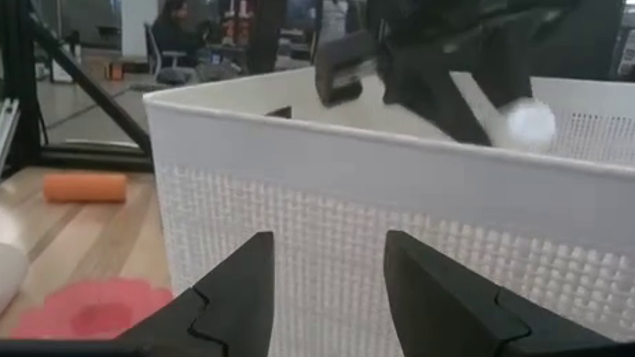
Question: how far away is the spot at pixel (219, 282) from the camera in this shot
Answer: 7.5cm

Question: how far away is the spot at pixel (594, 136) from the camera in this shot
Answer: 38.2cm

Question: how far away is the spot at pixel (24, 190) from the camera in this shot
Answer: 60.8cm

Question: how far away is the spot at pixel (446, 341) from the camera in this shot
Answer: 7.5cm

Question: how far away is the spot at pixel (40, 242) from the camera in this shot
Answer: 47.6cm

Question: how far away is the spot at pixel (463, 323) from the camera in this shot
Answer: 6.9cm

